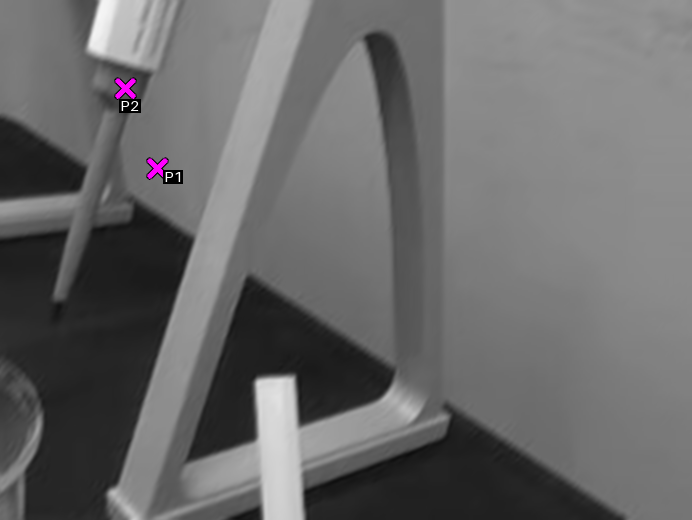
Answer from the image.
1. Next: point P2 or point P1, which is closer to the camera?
point P2
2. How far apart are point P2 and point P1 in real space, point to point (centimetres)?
79.1
